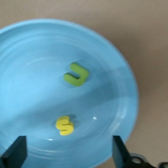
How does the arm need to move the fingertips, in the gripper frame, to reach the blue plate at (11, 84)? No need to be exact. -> Left by 0.07 m, up by 0.06 m, forward by 0.02 m
